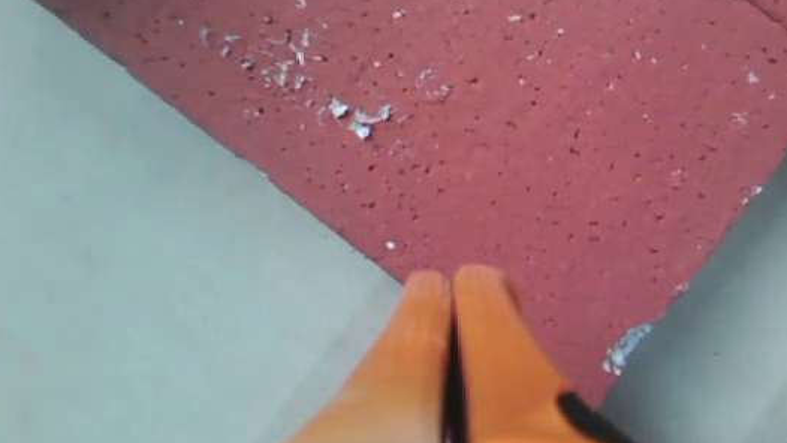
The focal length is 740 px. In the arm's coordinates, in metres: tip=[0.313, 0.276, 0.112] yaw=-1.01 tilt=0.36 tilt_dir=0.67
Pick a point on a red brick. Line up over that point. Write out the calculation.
Red brick: pixel (597, 104)
Going straight down, the gripper lands at: (465, 247)
Offset right in the image ≈ 0.035 m
Offset up in the image ≈ 0.039 m
Image right, in the arm's axes = (cos(yaw), sin(yaw)) = (cos(-1.01), sin(-1.01)) = (0.532, -0.847)
Image up, in the arm's axes = (-sin(yaw), cos(yaw)) = (0.847, 0.532)
Move = offset right × image right + offset up × image up = 0.035 × (0.532, -0.847) + 0.039 × (0.847, 0.532) = (0.052, -0.009) m
Target = tip + move = (0.313, 0.276) + (0.052, -0.009) = (0.365, 0.267) m
Length of the move = √(0.052² + (-0.009)²) = 0.053 m
Lined up to begin with (within 0.02 m)? 0.053 ≥ 0.02, so no
